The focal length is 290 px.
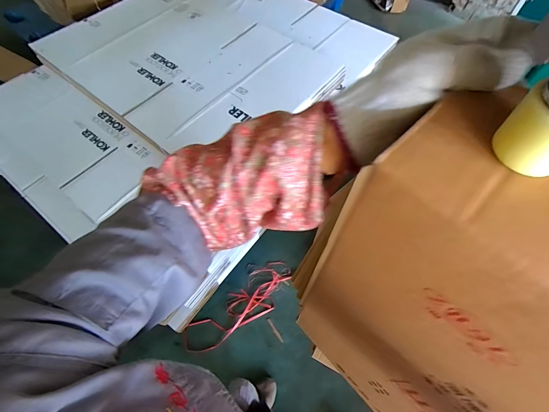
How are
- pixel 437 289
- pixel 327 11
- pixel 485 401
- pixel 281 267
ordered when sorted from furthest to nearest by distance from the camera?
pixel 327 11, pixel 281 267, pixel 485 401, pixel 437 289

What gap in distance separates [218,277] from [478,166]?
110.9 cm

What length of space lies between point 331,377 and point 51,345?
1245 mm

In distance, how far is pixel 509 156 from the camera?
0.503ft

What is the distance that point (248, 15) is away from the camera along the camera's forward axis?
1.45 meters

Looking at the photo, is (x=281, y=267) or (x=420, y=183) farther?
(x=281, y=267)

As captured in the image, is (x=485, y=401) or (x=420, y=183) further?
(x=485, y=401)

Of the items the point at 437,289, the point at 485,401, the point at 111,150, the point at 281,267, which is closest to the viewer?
the point at 437,289

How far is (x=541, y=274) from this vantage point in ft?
0.44

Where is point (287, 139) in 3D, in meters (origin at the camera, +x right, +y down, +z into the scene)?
(0.010, -0.051, 0.223)

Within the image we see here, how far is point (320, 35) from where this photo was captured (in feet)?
4.53

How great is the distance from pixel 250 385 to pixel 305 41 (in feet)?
4.44

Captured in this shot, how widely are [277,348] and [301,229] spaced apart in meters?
1.11

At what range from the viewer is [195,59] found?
1.21 m

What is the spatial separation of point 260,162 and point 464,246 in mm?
150

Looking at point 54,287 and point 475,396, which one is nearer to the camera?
point 54,287

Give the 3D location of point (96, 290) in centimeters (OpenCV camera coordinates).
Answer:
(-11.8, 5.6, 19.3)

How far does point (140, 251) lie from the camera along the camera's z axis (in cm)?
21.8

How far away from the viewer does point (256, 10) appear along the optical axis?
1.51 metres

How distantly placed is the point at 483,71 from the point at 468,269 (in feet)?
0.39

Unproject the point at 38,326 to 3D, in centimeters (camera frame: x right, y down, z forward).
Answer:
(-13.0, 6.7, 16.0)

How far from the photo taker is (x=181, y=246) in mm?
255

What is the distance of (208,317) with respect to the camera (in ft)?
4.28
